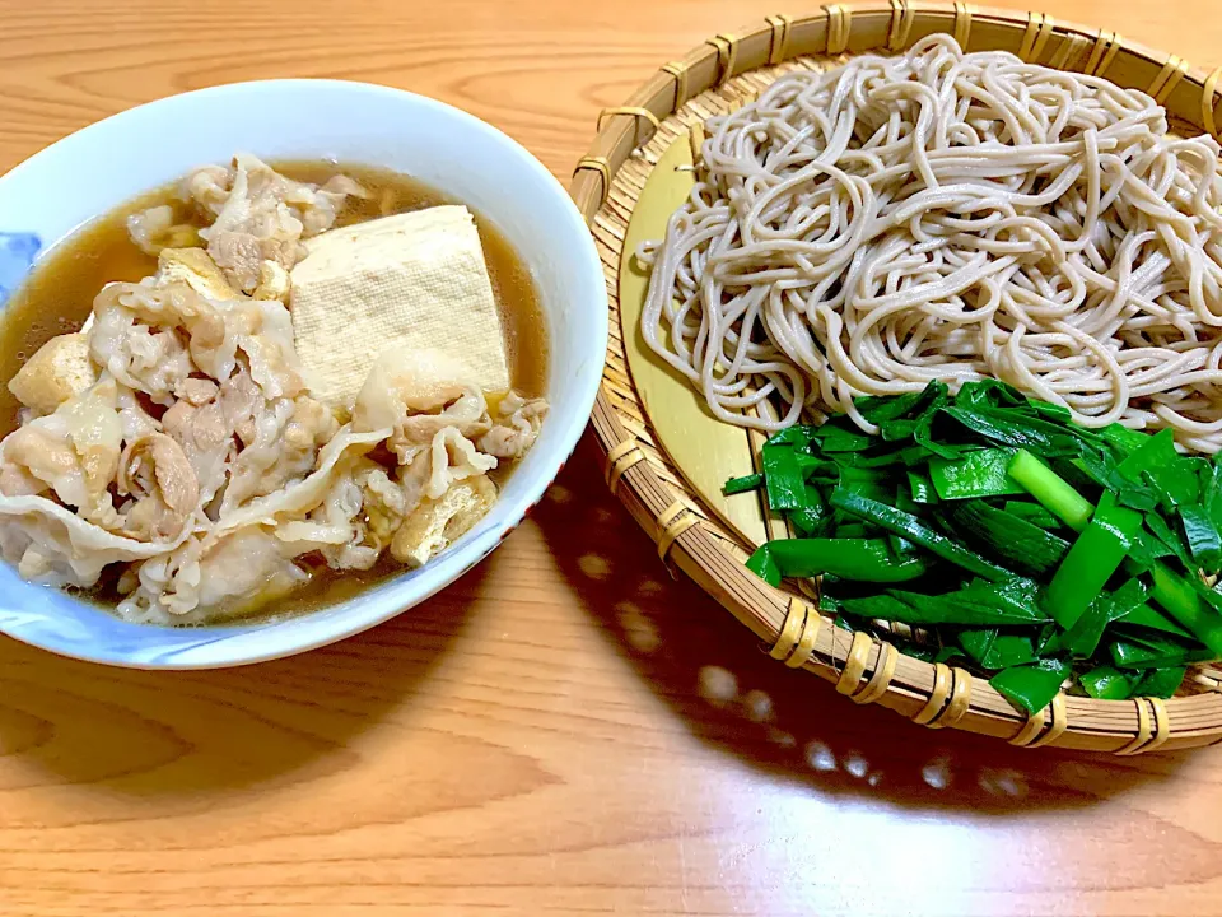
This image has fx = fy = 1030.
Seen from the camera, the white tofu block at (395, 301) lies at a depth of 13 in.
